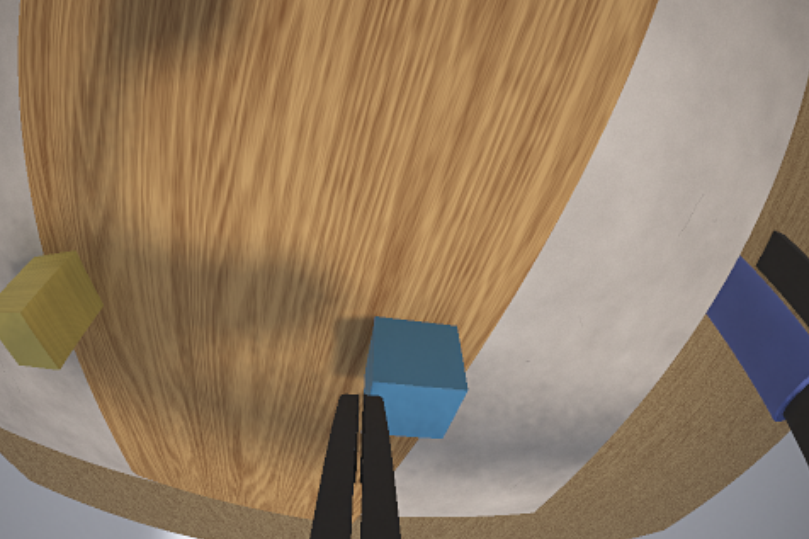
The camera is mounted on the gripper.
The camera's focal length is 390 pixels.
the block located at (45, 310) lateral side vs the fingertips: Left.
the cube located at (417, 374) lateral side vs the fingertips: Right.
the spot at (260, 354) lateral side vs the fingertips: Left.
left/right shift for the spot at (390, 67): 0.8 cm right.
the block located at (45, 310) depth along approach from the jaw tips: 3.1 cm.
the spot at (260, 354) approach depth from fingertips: 6.7 cm.
